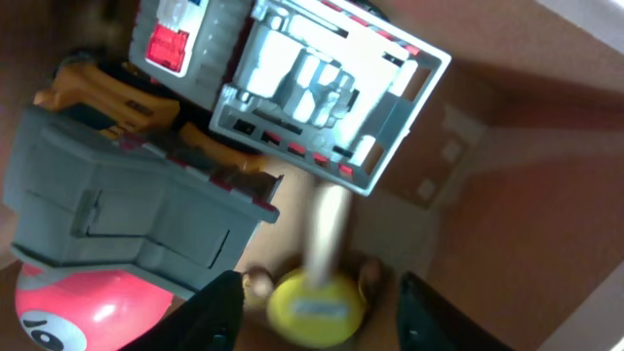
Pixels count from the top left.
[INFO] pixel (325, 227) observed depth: 0.168 metres.
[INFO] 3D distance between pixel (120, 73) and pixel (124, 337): 0.097 metres.
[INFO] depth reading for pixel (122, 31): 0.142 metres.
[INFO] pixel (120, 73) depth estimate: 0.103 metres.
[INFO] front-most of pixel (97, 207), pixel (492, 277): Pixel (97, 207).
